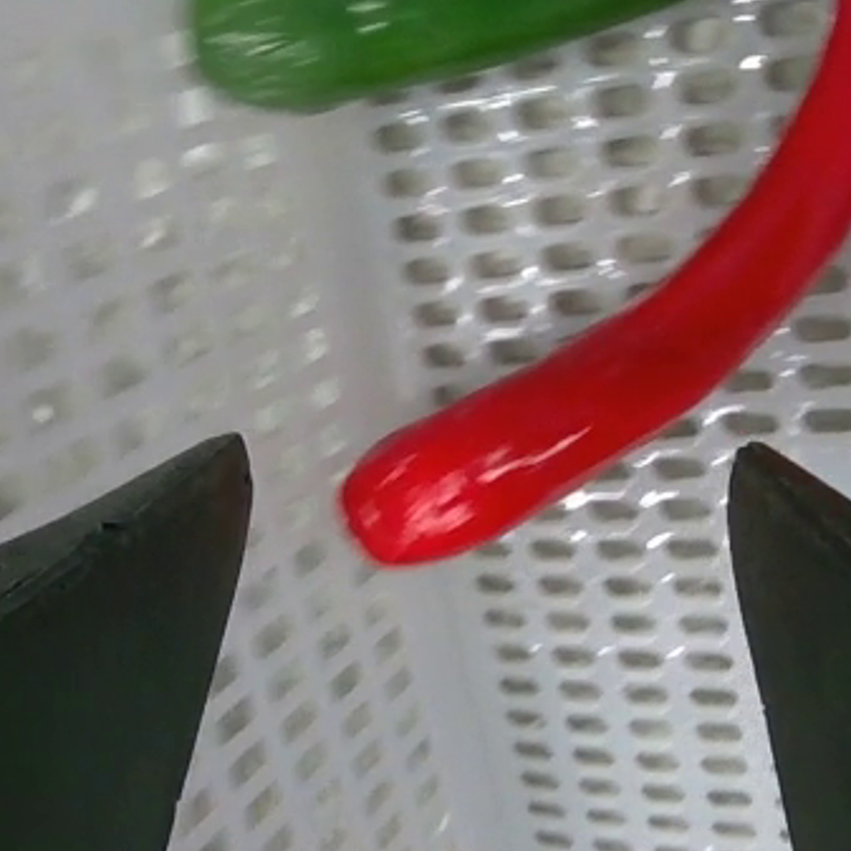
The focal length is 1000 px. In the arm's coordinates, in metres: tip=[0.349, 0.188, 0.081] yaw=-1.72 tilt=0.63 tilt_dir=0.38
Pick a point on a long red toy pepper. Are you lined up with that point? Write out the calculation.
Long red toy pepper: at (465, 473)
Spot straight below the gripper: (558, 383)
Gap right in the picture ≈ -0.016 m
Gap up in the picture ≈ -0.019 m
Picture right, in the arm's axes = (cos(yaw), sin(yaw)) = (cos(-1.72), sin(-1.72)) = (-0.149, -0.989)
Picture up, in the arm's axes = (-sin(yaw), cos(yaw)) = (0.989, -0.149)
Move = gap right * picture right + gap up * picture up = -0.016 * (-0.149, -0.989) + (-0.019) * (0.989, -0.149) = (-0.016, 0.019) m
Target = tip + move = (0.349, 0.188) + (-0.016, 0.019) = (0.333, 0.207) m
Length of the move = sqrt((-0.016)^2 + 0.019^2) = 0.025 m
Lined up (within 0.02 m)? 0.025 >= 0.02, so no
